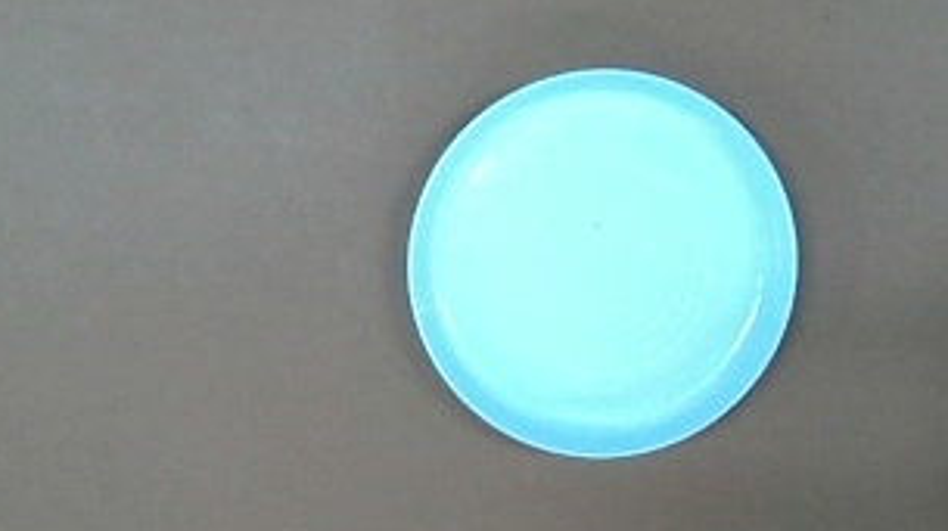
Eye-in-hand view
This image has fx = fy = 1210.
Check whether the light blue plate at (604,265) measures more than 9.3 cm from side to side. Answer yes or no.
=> Yes
